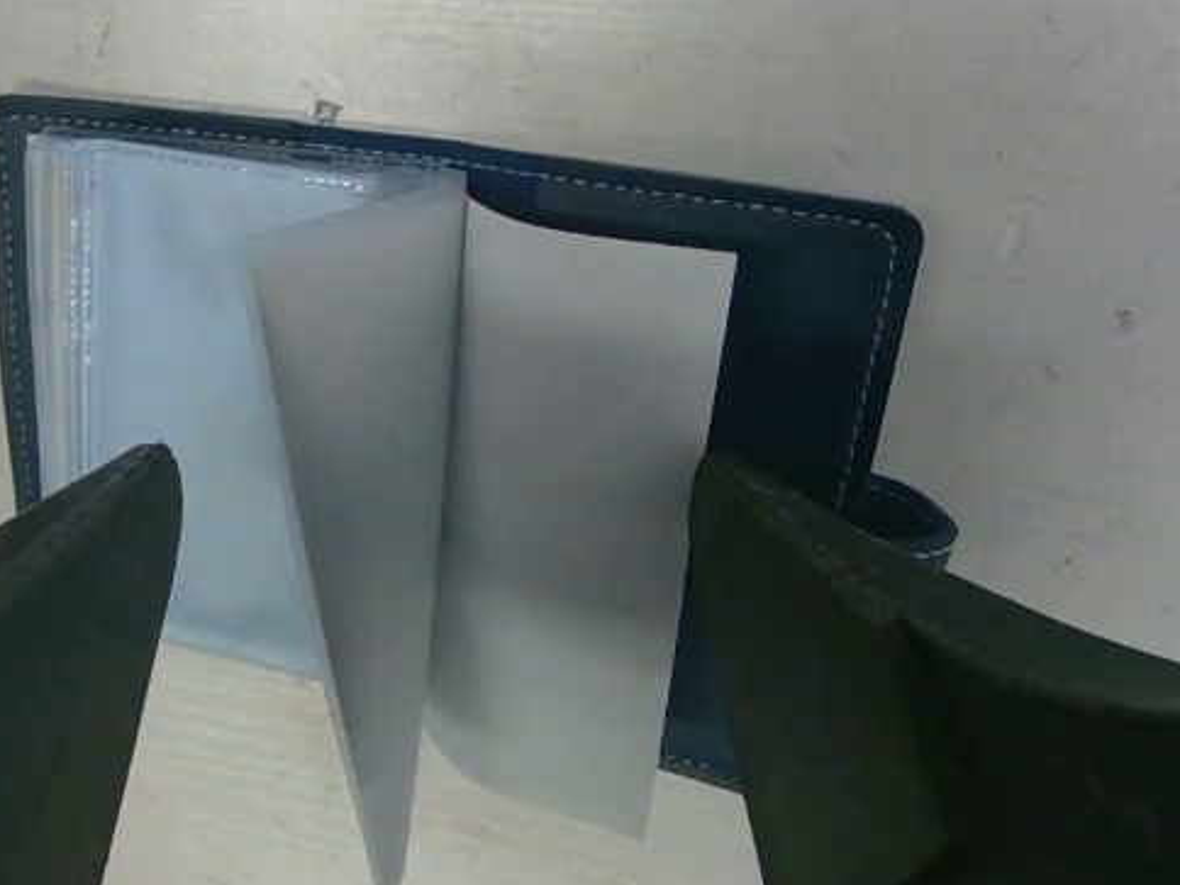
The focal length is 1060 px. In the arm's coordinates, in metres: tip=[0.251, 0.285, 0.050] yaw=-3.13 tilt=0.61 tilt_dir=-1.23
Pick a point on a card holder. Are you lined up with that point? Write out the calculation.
Card holder: at (435, 335)
Where the gripper would land if lowered vertically: (454, 434)
Offset right in the image ≈ -0.003 m
Offset up in the image ≈ 0.016 m
Image right, in the arm's axes = (cos(yaw), sin(yaw)) = (cos(-3.13), sin(-3.13)) = (-1.000, -0.012)
Image up, in the arm's axes = (-sin(yaw), cos(yaw)) = (0.012, -1.000)
Move = offset right * image right + offset up * image up = -0.003 * (-1.000, -0.012) + 0.016 * (0.012, -1.000) = (0.003, -0.016) m
New position = tip + move = (0.251, 0.285) + (0.003, -0.016) = (0.254, 0.269) m
Distance to move = sqrt(0.003^2 + (-0.016)^2) = 0.016 m
Lined up (within 0.02 m)? 0.016 < 0.02, so yes
